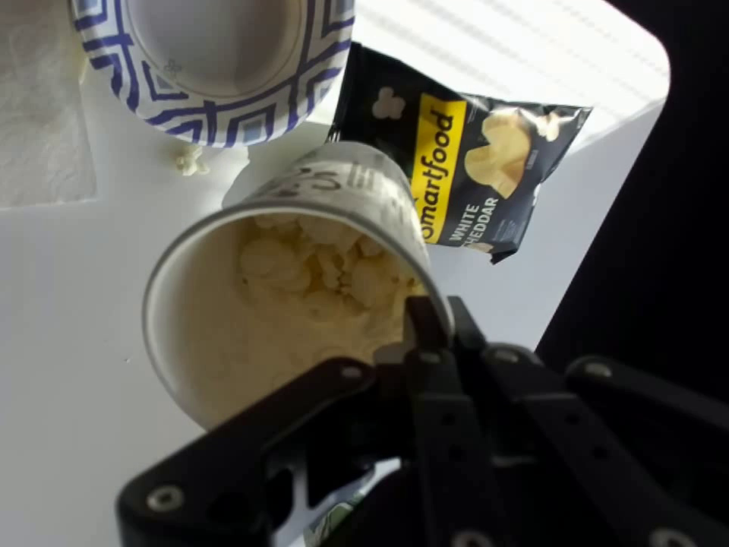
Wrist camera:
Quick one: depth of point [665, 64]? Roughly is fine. 45 centimetres
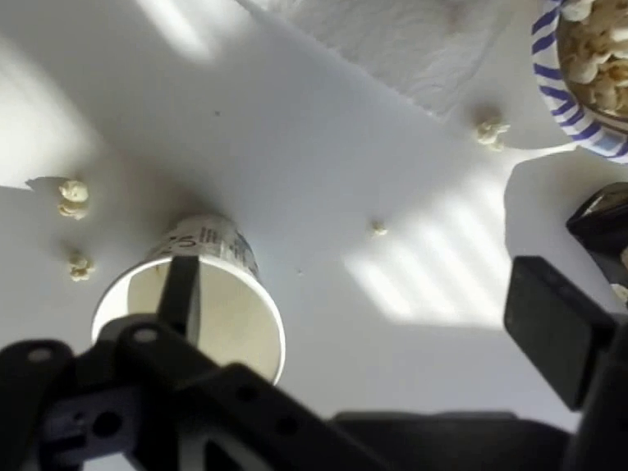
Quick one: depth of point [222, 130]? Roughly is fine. 35 centimetres
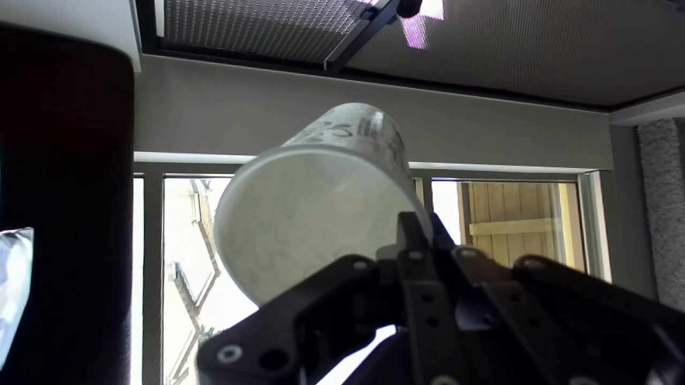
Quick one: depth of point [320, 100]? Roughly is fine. 113 centimetres
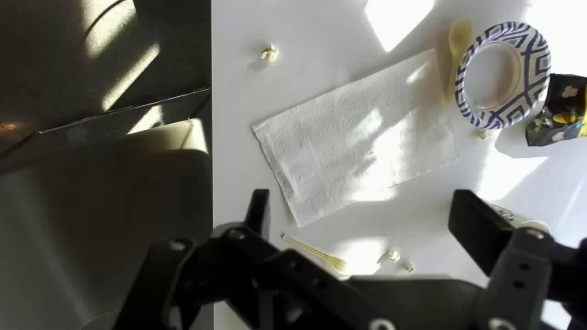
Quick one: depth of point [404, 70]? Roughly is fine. 48 centimetres
